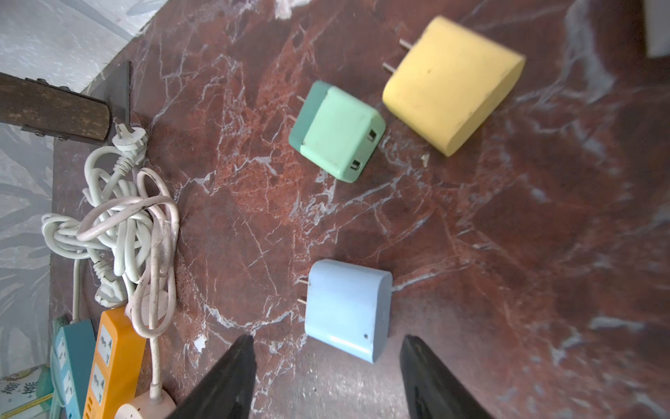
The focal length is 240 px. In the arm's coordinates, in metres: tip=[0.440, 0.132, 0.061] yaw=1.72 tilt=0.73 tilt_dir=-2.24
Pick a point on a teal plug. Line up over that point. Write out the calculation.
Teal plug: pixel (338, 128)
Going straight down, the gripper lands at: (359, 319)
Gap right in the image: about -0.013 m
Gap up in the image: about 0.095 m
Image right, in the arm's axes = (cos(yaw), sin(yaw)) = (cos(1.72), sin(1.72)) = (-0.149, 0.989)
Image up, in the arm's axes = (-sin(yaw), cos(yaw)) = (-0.989, -0.149)
Move = gap right * image right + gap up * image up = -0.013 * (-0.149, 0.989) + 0.095 * (-0.989, -0.149) = (-0.092, -0.027) m
Target = tip + move = (0.440, 0.132) + (-0.092, -0.027) = (0.348, 0.105) m
Distance to move = sqrt((-0.092)^2 + (-0.027)^2) = 0.096 m
Lined up before the move (within 0.02 m)? 0.096 >= 0.02, so no
